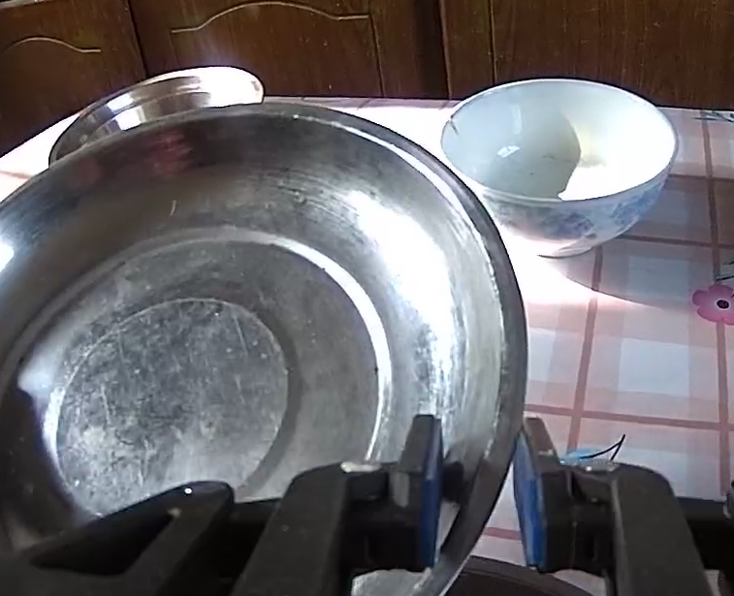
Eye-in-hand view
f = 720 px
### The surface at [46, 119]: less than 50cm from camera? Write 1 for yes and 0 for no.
0

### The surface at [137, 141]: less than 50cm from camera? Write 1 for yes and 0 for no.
1

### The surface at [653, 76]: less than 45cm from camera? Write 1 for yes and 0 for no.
0

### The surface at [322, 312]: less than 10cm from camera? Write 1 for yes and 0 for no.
0

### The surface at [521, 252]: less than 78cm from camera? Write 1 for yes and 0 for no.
1

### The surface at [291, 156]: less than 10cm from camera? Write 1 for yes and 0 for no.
0

